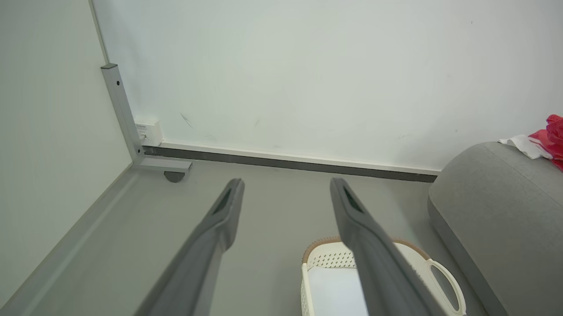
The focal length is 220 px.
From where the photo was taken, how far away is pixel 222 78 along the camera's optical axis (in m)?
0.700

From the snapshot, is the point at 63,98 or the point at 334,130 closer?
the point at 63,98

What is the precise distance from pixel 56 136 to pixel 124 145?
8.96 inches

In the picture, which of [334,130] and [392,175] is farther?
[392,175]

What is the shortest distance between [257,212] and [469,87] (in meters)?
0.829

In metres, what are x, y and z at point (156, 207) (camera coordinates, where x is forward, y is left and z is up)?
(0.671, 0.395, -0.125)

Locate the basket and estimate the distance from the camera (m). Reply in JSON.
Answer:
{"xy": [316, 281], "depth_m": 0.479}

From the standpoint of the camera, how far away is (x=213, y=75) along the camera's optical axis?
694 mm

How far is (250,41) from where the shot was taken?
63.6cm

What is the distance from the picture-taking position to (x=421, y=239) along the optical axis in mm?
691

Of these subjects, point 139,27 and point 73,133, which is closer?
point 73,133

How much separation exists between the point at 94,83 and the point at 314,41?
0.599 meters

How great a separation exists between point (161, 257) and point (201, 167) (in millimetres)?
380

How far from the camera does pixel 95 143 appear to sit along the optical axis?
0.538m

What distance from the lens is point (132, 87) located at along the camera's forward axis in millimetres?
716

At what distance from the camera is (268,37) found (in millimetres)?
628

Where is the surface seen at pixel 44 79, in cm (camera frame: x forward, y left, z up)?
(38.6, 45.7, 17.2)

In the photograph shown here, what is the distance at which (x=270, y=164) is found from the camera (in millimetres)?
896
